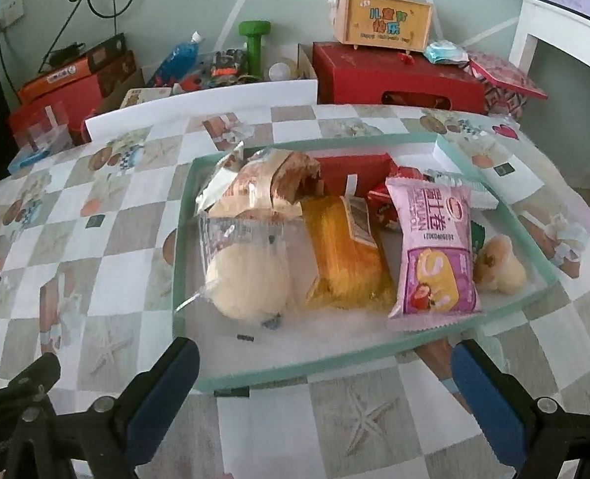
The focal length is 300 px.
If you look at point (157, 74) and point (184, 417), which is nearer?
point (184, 417)

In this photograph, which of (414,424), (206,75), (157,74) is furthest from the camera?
(206,75)

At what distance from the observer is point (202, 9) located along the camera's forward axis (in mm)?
538

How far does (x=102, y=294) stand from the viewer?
22.7 centimetres

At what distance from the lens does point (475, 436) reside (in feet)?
0.461

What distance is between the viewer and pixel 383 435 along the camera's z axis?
0.152 meters

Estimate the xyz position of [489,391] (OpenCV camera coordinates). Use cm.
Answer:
(5.6, 4.4, 6.7)

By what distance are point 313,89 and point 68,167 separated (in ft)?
1.306

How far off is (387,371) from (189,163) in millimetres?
309

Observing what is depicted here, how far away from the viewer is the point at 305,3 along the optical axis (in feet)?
1.810

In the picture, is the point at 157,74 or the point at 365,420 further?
the point at 157,74

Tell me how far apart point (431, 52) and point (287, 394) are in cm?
69.6

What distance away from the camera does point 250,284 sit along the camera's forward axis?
182 mm

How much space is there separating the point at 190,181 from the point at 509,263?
291mm

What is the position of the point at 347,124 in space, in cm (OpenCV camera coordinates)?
(6.9, -15.6, 38.6)

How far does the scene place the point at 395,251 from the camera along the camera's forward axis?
24.1cm

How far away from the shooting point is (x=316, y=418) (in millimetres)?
165

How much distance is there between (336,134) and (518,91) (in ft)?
1.559

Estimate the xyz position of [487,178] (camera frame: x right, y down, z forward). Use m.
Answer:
(0.228, -0.076, 0.306)

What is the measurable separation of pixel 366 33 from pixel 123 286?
2.117 ft

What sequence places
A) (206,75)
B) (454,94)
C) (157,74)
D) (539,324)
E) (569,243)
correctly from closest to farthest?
(539,324)
(569,243)
(454,94)
(157,74)
(206,75)

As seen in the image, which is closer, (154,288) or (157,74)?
(154,288)

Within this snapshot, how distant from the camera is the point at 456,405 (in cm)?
15.8
